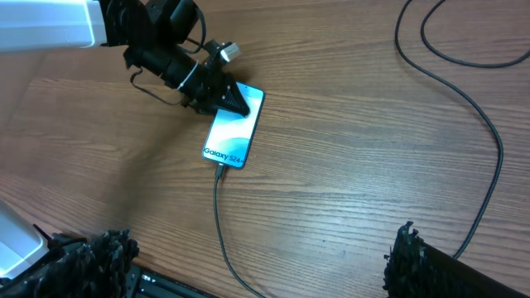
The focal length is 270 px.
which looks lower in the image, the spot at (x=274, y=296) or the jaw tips The spot at (x=274, y=296) is lower in the image.
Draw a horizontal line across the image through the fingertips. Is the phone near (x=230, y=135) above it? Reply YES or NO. YES.
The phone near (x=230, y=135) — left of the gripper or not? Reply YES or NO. YES
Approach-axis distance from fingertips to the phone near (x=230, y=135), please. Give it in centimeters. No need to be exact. 38 centimeters along the approach axis.
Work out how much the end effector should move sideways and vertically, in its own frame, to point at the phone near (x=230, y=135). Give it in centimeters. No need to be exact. It's 6 centimeters to the left and 11 centimeters down.
